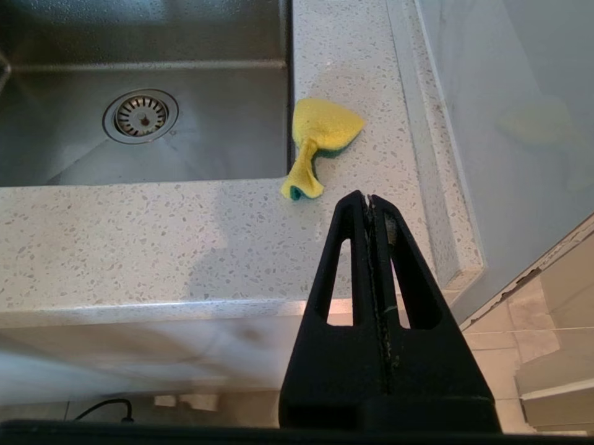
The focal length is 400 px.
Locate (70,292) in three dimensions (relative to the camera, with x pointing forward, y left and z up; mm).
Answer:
(257, 139, -44)

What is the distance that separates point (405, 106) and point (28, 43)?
62.0 centimetres

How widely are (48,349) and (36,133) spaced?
1.404 feet

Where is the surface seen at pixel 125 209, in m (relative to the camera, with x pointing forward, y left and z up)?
(0.278, 0.115, 0.009)

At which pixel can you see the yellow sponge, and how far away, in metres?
(320,139), 0.289 metres

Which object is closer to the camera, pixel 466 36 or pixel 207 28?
pixel 466 36

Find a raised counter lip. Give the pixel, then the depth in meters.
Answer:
(427, 154), 0.264 meters

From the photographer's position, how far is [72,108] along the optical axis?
0.65m

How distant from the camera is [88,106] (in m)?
0.65

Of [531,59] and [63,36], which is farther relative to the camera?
[63,36]

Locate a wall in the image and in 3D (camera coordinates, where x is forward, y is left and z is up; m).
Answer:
(550, 93), at (0.159, -0.107, 0.055)

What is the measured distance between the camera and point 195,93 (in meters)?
0.66

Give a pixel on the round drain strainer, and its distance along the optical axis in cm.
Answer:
[141, 115], 64.0 cm

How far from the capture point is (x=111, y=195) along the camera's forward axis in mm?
282

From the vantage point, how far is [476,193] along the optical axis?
222mm

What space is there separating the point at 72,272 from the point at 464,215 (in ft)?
0.80

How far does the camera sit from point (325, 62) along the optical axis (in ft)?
1.19

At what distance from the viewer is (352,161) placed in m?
0.30

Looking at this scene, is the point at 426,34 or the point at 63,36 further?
the point at 63,36

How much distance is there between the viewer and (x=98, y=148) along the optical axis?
614 millimetres

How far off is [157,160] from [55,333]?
344 mm
